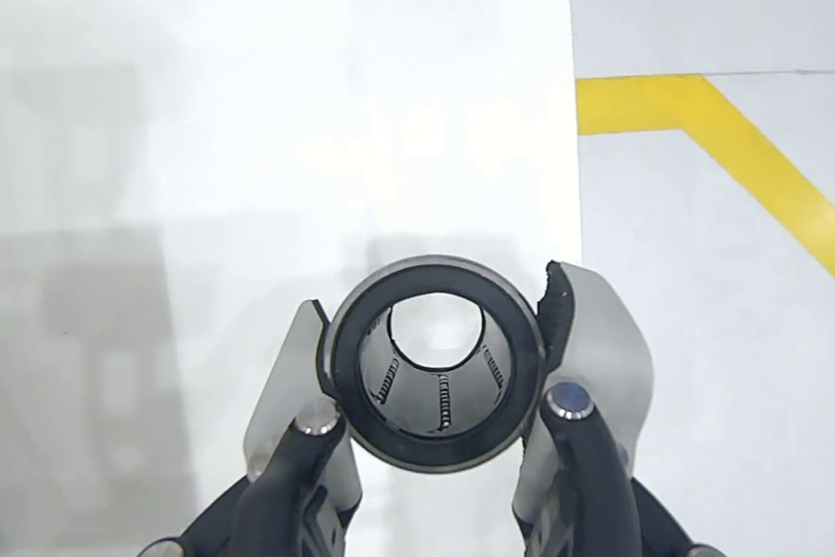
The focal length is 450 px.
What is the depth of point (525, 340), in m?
0.10
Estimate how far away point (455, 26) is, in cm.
19.4
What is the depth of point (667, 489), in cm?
84.3
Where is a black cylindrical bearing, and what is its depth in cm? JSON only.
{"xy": [436, 440], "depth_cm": 10.7}
